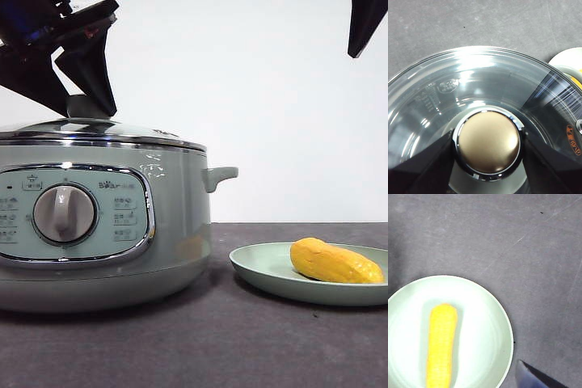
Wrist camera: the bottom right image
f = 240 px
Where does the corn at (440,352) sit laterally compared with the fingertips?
left by 1.3cm
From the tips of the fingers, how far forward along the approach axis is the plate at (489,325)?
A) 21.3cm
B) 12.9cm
A)
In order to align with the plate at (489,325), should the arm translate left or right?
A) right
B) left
A)
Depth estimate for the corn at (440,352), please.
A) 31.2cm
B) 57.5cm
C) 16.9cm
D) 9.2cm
A)
